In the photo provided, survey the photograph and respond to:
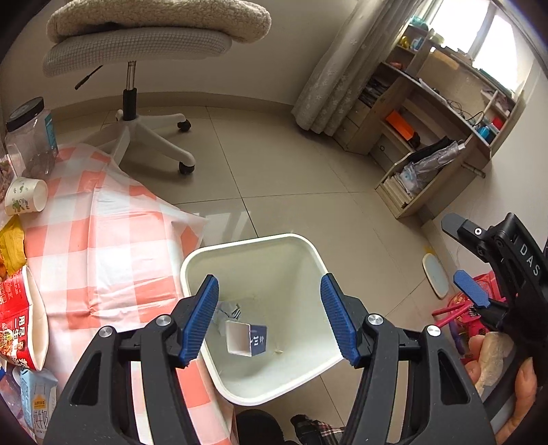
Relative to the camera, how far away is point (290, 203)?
0.82 meters

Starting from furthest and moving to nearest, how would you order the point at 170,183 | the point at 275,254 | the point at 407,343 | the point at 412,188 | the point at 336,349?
1. the point at 412,188
2. the point at 170,183
3. the point at 275,254
4. the point at 336,349
5. the point at 407,343

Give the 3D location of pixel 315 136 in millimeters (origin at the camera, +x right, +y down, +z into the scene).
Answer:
(307, -606, 1303)

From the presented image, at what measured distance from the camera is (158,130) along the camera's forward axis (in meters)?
0.80

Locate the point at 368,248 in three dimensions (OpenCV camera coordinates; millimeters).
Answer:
(421, 94, 833)

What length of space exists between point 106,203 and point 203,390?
301 millimetres

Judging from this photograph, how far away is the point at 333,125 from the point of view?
3.994 feet

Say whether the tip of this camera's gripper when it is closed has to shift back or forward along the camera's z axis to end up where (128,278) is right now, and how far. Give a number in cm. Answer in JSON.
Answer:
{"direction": "forward", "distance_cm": 9.2}

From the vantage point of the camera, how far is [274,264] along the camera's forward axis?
0.38m

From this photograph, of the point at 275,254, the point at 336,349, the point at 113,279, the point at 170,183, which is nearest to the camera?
the point at 113,279

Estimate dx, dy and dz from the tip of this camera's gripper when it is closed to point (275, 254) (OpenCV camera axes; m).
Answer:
(0.010, 0.013, 0.234)

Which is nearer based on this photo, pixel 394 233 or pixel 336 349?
pixel 336 349

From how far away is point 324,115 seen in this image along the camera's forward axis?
1.13 m

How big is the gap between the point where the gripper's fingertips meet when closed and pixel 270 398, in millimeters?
184

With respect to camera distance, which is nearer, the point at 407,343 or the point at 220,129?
the point at 407,343

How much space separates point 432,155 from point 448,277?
2.545 ft

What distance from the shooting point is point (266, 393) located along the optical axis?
200 mm

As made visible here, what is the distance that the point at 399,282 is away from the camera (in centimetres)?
78.3

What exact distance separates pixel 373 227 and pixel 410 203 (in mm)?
307

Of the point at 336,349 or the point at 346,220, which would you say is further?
the point at 346,220

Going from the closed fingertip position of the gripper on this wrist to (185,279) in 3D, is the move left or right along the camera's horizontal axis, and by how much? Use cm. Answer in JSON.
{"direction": "left", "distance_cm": 10.8}

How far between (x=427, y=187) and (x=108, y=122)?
168.0 cm

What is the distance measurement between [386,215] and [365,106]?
711 millimetres

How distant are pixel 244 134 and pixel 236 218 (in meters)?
0.55

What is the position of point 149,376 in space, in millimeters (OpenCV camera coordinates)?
(-35, 44, 43)

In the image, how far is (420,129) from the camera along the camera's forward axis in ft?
3.50

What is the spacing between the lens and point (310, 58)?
1.00m
